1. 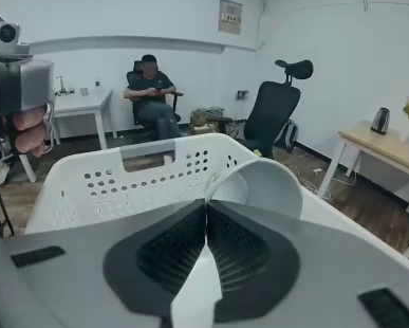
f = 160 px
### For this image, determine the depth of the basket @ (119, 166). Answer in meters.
0.213 m

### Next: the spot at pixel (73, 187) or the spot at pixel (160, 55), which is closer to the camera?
The spot at pixel (73, 187)

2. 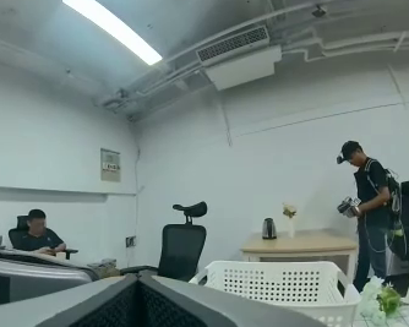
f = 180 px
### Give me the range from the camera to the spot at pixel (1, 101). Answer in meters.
1.347 m

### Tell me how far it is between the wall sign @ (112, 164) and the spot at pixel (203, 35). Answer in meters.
2.591 m

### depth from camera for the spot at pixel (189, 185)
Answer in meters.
3.127 m

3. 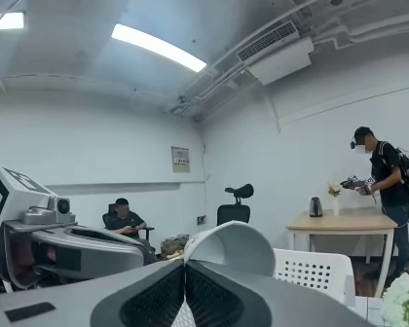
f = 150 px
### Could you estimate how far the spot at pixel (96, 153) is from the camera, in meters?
2.089 m

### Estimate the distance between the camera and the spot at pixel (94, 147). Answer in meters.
2.077 m

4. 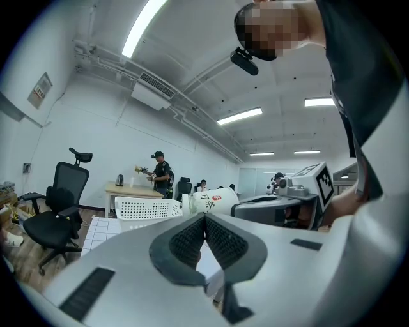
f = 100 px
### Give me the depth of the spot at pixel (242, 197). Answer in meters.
5.493 m

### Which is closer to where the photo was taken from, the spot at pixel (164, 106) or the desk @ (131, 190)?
The desk @ (131, 190)

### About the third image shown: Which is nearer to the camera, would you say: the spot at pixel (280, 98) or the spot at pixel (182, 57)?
The spot at pixel (182, 57)

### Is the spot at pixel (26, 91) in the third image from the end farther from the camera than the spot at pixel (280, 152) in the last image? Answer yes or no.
No

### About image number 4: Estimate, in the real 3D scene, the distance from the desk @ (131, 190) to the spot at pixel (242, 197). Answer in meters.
5.639 m

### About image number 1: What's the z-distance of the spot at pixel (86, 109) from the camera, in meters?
1.240 m

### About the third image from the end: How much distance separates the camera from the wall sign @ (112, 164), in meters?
3.012 m

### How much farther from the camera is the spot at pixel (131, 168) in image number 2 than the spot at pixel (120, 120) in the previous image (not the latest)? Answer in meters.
0.960 m

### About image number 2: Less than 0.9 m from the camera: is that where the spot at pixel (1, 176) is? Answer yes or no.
No

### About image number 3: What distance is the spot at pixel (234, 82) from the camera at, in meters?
2.839 m

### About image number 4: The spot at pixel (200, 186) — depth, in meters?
3.753 m

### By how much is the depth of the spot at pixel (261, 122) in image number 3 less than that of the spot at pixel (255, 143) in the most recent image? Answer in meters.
2.085 m

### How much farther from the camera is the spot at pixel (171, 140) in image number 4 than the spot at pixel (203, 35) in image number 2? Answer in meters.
0.424 m

